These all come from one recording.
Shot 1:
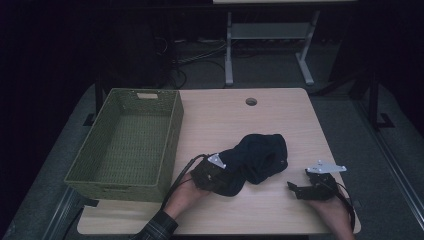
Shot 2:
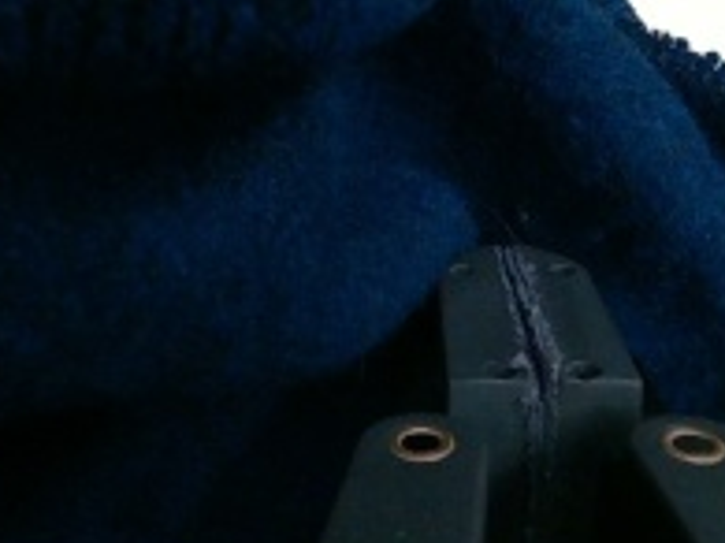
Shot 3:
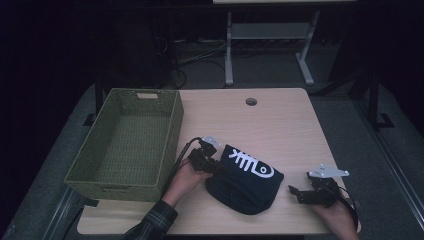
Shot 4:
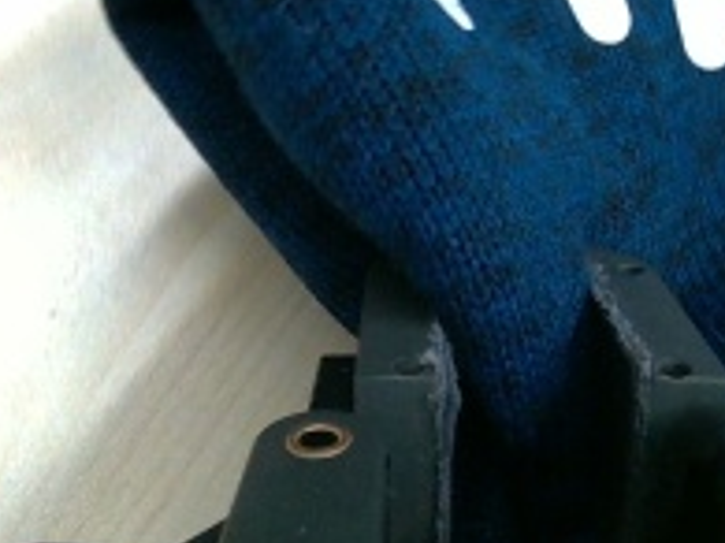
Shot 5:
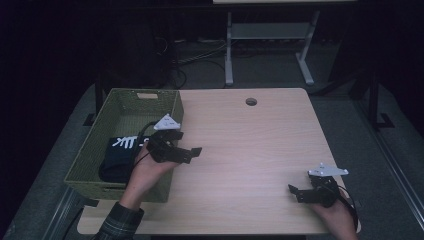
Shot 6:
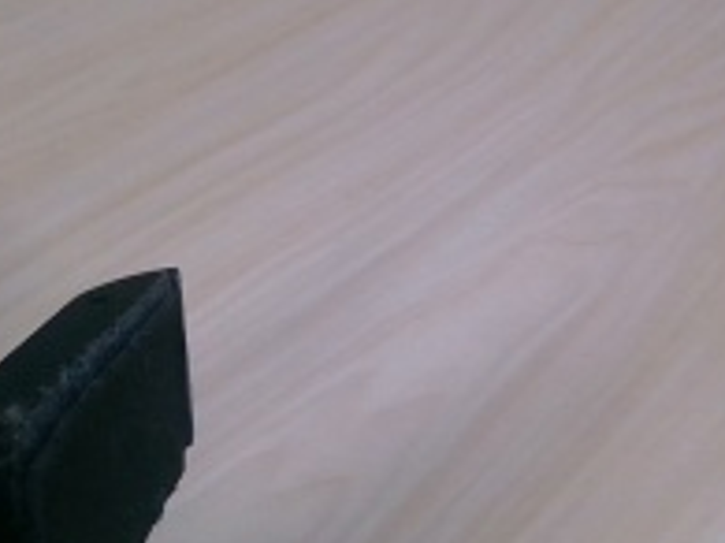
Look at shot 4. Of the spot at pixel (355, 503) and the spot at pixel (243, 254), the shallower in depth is the spot at pixel (355, 503).
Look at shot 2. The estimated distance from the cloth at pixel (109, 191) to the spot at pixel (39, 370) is 1.0 inches.
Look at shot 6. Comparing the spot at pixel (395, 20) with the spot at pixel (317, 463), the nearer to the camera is the spot at pixel (317, 463).
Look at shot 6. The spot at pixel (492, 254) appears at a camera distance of 11.7 inches.
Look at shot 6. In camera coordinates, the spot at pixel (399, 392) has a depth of 10.5 inches.
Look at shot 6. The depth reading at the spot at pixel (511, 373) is 10.7 inches.
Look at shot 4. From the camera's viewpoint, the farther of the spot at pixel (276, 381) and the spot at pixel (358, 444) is the spot at pixel (276, 381).
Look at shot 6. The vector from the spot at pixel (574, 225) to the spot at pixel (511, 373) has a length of 2.8 inches.
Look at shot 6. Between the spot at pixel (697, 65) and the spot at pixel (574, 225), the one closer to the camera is the spot at pixel (574, 225).
